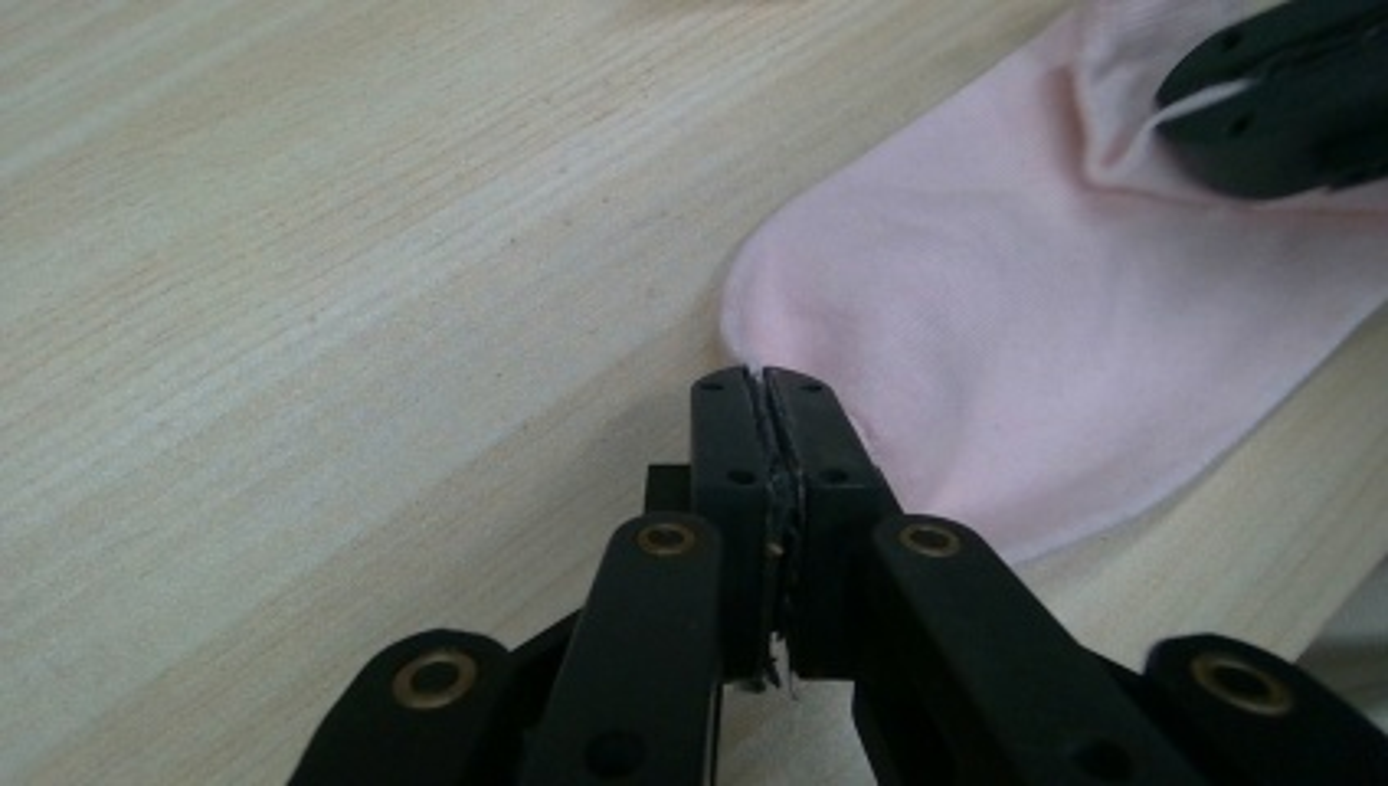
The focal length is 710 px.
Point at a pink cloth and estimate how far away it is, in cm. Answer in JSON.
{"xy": [1059, 316], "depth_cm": 11.0}
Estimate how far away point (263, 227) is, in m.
0.116
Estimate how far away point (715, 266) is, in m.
0.123
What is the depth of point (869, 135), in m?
0.134
